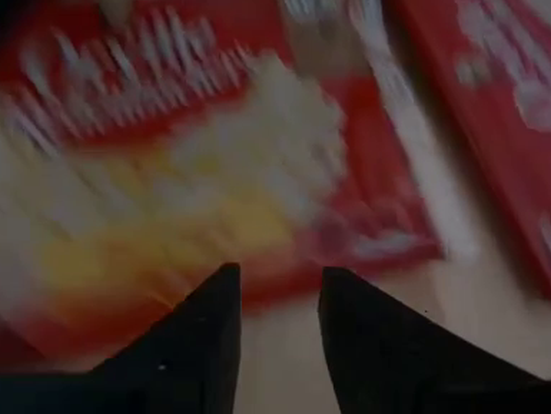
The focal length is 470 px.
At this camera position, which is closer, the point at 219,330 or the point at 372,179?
the point at 219,330

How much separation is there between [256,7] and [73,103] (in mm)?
72

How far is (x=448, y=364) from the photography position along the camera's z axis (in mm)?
63

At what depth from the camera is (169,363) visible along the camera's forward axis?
6.1 cm

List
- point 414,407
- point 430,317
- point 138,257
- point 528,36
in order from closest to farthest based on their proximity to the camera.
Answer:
point 414,407 < point 138,257 < point 430,317 < point 528,36

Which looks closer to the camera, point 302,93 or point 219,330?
point 219,330

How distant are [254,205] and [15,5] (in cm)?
8.0

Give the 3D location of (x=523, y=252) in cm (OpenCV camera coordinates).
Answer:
(7.9, 1.5, 15.4)

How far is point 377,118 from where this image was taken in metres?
0.16

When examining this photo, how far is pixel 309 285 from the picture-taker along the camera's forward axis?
138 millimetres

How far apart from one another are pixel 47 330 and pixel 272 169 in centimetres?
7.8

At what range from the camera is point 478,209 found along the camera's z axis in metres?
0.16

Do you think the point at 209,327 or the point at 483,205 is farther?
the point at 483,205

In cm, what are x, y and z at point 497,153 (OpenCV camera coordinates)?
(7.3, -1.7, 15.8)

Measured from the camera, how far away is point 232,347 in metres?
0.08

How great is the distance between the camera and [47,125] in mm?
130

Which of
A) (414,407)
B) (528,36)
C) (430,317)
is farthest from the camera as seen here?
(528,36)

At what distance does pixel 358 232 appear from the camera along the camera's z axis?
0.483 ft

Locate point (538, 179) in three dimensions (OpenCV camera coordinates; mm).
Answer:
(86, -9, 157)

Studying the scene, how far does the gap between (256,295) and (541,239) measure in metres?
0.09

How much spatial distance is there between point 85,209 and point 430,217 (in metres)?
0.11

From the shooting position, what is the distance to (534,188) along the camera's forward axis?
0.512 feet

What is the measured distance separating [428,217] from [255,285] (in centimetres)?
6.4
